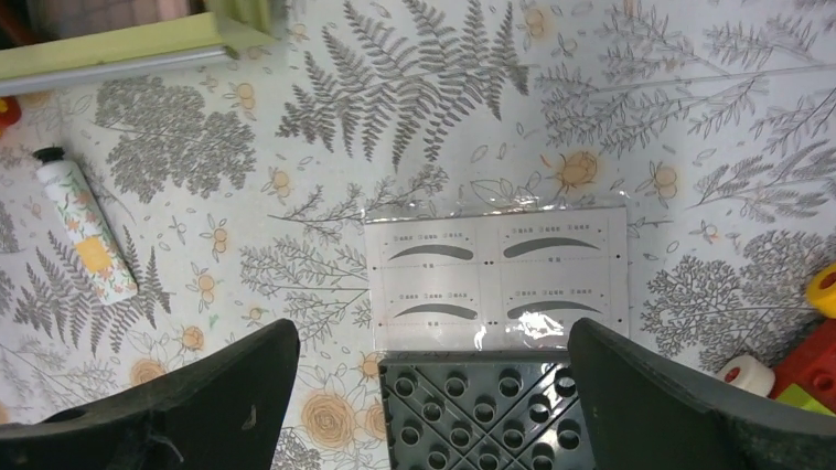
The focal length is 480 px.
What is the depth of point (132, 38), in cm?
23.4
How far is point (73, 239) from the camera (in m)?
0.339
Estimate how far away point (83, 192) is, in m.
0.332
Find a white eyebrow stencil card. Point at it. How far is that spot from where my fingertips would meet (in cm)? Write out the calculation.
Where the fingertips would meet: pixel (433, 329), depth ≈ 14.9 cm
White eyebrow stencil card: pixel (488, 281), depth ≈ 28.1 cm
Ahead = object depth − fingertip depth = 28.1 − 14.9 = 13.2 cm
Right of the fingertips ≈ 3.1 cm
Down from the fingertips ≈ -1.1 cm
Total distance = √(ahead² + right² + down²) = √(13.2² + 3.1² + (-1.1)²) = 13.6 cm
